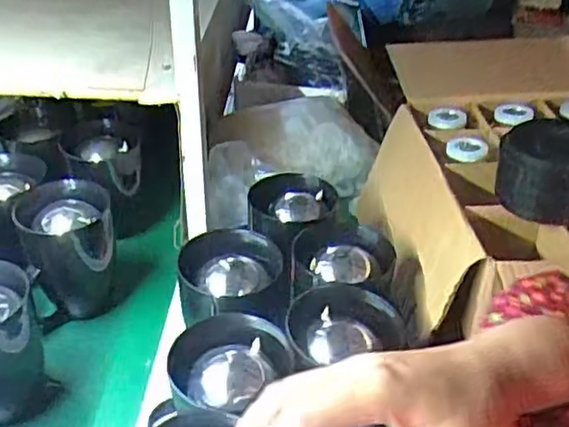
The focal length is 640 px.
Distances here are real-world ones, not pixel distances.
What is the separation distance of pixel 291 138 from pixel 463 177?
36.6 centimetres

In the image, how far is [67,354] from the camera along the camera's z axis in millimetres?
885

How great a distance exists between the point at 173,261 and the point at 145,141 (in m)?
0.222

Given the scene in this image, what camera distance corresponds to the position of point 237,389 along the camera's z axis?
650 millimetres

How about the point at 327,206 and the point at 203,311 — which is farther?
the point at 327,206

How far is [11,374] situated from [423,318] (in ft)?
1.696

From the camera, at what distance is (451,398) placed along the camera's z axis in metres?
0.321

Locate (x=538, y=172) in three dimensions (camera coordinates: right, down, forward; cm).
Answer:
(29.7, -4.8, 74.8)

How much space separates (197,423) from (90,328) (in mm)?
418

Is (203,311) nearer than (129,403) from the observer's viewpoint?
Yes

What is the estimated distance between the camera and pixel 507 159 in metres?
0.755

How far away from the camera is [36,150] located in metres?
0.999

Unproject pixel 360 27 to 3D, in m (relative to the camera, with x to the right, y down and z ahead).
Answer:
(0.189, -0.465, 1.592)

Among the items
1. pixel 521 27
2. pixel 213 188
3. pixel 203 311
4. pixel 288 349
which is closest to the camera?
pixel 288 349

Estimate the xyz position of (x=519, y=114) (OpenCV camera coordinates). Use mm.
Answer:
(372, -156, 1015)

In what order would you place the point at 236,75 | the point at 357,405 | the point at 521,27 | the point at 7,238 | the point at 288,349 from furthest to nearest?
the point at 521,27 > the point at 236,75 > the point at 7,238 > the point at 288,349 > the point at 357,405

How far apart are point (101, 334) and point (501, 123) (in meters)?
0.687

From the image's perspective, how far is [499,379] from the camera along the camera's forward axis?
0.336m

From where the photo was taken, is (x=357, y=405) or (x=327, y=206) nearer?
(x=357, y=405)

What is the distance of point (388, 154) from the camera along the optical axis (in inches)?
42.59

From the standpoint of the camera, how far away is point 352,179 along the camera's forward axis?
1.216 metres

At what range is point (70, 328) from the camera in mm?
923

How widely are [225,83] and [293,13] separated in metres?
0.304
